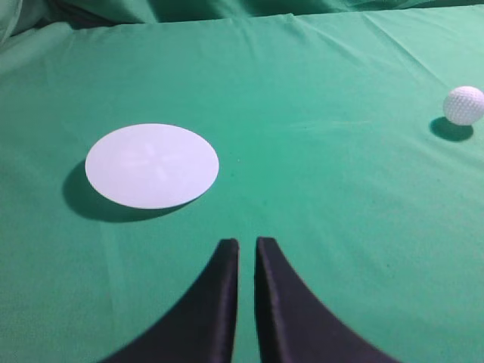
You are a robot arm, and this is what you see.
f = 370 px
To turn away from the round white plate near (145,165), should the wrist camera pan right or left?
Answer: right
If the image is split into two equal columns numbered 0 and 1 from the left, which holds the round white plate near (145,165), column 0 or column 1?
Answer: column 0
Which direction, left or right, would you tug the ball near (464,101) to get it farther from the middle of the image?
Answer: right
